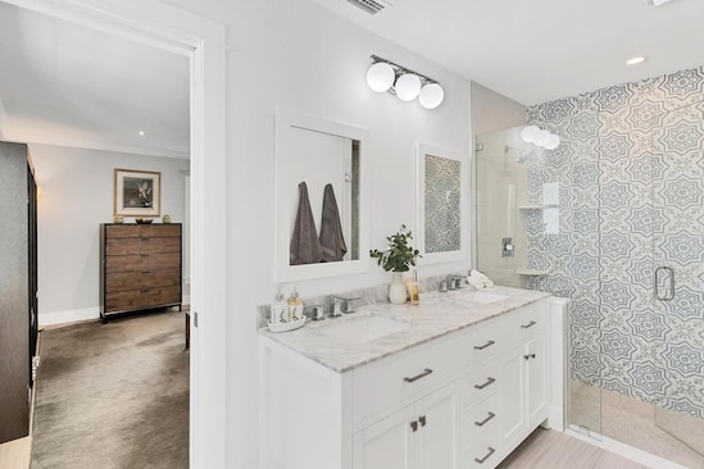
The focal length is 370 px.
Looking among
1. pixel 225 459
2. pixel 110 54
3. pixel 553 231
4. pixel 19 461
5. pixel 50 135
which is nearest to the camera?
pixel 225 459

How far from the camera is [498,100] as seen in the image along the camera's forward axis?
3.12 metres

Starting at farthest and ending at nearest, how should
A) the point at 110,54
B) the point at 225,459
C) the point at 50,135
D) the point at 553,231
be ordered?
the point at 50,135 → the point at 553,231 → the point at 110,54 → the point at 225,459

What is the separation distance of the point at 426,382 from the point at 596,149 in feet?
8.52

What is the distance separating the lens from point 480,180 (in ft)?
9.58

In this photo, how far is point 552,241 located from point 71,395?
391 centimetres

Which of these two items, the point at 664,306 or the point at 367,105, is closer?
the point at 367,105

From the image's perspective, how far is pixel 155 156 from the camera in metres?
5.39

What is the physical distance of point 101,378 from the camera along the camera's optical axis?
9.94 ft

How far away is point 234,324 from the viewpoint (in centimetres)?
154

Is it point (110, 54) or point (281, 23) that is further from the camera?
point (110, 54)

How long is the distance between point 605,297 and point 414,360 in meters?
2.35

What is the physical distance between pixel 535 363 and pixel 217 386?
1.85m

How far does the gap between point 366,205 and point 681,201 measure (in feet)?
7.31

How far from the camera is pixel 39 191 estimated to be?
4.44 meters

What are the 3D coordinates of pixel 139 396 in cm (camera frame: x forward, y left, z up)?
(273, 163, -124)

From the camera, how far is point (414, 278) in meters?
2.28

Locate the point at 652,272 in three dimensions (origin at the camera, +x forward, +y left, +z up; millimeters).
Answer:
(2798, -2205, -279)

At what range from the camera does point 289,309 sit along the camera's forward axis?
166cm

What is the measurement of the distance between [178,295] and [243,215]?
4.32 meters

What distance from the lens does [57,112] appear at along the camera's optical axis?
360 cm

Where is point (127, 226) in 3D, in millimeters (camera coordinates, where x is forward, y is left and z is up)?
(4810, 3028, 111)

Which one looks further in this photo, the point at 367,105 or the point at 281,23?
the point at 367,105
